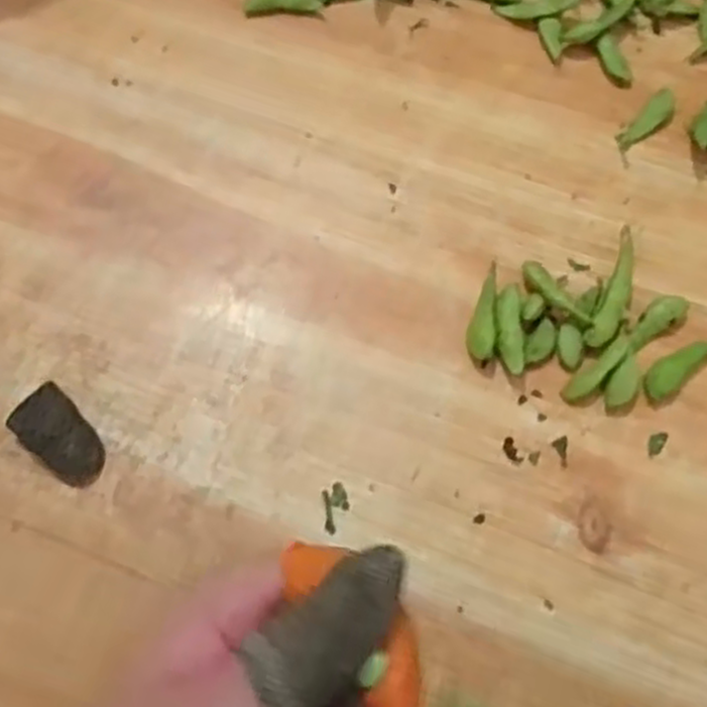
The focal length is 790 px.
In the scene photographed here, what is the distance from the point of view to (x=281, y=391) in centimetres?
33.2

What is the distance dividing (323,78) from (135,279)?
0.14 m

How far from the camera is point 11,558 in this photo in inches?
12.12

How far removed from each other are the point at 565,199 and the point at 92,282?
21.7 cm

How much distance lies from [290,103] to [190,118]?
0.05 m

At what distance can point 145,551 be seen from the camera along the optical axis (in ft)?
1.01

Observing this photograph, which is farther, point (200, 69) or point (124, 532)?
point (200, 69)

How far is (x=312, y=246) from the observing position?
35.4cm

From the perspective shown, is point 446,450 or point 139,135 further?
point 139,135

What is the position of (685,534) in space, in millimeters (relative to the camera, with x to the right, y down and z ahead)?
(122, 65, 314)

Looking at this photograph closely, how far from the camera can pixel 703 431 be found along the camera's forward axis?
32.8cm

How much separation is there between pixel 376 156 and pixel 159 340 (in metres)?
0.13

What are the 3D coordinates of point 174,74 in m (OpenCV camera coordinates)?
(-0.091, -0.143, 0.385)

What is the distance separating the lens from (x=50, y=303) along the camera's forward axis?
343mm

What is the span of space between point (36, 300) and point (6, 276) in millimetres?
20

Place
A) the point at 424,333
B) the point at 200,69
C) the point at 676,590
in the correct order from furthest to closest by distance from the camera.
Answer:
the point at 200,69 > the point at 424,333 > the point at 676,590

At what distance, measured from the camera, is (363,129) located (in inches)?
14.77

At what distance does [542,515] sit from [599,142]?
0.18m

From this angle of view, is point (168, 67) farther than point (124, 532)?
Yes

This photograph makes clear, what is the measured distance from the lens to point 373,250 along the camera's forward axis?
1.161 ft

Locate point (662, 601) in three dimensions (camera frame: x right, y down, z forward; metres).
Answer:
(0.110, 0.087, 0.306)

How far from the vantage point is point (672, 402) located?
0.33m

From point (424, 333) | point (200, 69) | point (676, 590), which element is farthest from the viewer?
point (200, 69)
